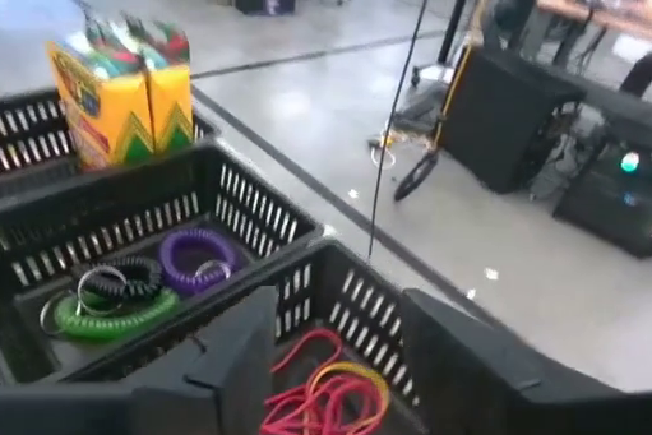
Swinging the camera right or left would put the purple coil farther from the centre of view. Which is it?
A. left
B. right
B
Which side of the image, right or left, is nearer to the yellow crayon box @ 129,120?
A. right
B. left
B
